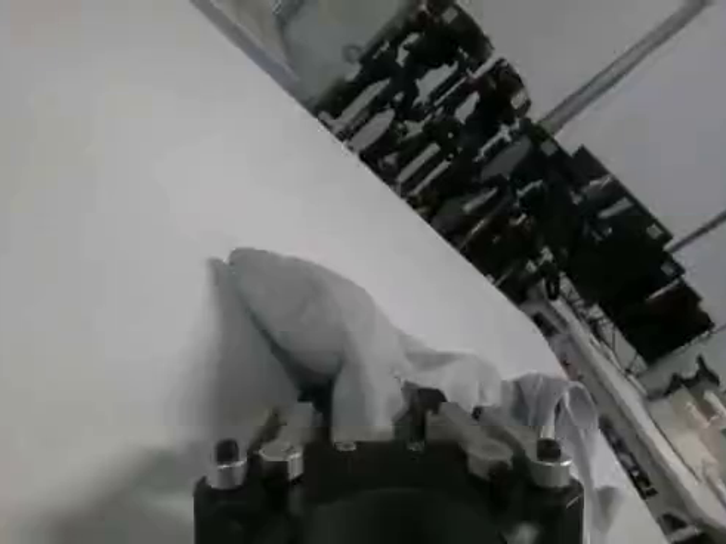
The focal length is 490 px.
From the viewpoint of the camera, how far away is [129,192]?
0.23m

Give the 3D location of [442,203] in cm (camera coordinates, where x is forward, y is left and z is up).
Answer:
(155.4, -25.0, 21.7)

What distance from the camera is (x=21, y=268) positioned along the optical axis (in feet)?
0.51

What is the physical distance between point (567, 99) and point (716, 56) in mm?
597

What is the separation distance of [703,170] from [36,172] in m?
2.75

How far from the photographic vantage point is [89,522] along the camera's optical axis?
12.5cm

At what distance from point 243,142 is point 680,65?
2.10 m

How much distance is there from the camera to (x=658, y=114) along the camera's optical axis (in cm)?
201.5

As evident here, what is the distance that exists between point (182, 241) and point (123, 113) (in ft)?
0.30

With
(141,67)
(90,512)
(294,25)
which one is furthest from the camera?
(294,25)

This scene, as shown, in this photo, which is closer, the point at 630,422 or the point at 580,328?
the point at 630,422

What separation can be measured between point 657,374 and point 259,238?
12.517 ft

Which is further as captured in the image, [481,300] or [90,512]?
[481,300]

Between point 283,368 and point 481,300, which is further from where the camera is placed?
point 481,300

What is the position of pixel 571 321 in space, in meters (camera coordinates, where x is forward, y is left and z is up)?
(1.657, -0.696, -0.166)

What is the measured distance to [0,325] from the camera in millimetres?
139

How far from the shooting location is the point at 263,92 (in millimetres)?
494

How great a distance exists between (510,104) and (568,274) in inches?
33.68

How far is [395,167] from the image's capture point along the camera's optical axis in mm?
1253

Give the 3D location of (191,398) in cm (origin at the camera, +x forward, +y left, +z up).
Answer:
(17.9, 6.4, -4.7)

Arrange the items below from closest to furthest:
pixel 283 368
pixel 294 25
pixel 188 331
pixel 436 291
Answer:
pixel 188 331 < pixel 283 368 < pixel 436 291 < pixel 294 25

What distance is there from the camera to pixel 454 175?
143.0cm

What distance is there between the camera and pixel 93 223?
0.20 meters
